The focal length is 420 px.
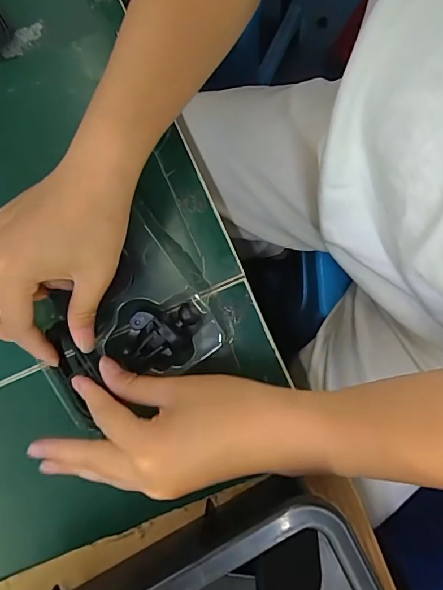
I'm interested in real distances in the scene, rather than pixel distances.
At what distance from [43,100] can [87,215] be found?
0.17 m

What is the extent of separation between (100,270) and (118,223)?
1.26 inches

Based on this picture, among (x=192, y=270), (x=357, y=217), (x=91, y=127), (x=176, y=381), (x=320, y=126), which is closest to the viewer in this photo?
(x=91, y=127)

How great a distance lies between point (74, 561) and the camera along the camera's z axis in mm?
336

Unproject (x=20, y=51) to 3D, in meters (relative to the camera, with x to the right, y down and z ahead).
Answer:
(-0.176, -0.215, 0.342)

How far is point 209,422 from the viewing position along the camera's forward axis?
9.95 inches

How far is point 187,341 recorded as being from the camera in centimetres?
30.8

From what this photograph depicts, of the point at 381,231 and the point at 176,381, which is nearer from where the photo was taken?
the point at 176,381

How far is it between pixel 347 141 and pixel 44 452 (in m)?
0.31

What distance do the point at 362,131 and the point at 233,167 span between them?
6.94 inches

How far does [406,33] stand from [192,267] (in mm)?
217

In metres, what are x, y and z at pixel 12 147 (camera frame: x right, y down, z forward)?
(-0.179, -0.129, 0.345)

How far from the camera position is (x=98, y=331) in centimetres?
29.5

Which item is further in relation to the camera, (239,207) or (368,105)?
(239,207)

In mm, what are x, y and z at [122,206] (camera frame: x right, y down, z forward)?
(-61, -56, 253)

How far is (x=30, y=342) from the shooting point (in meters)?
0.27

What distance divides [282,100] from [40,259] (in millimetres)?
347

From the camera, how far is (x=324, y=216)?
38.7cm

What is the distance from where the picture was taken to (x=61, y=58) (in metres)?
0.34

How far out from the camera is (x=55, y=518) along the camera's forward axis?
33.7 centimetres

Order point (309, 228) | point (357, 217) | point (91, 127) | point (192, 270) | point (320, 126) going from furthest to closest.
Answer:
point (309, 228) → point (320, 126) → point (357, 217) → point (192, 270) → point (91, 127)

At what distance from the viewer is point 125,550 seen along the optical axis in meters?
0.33
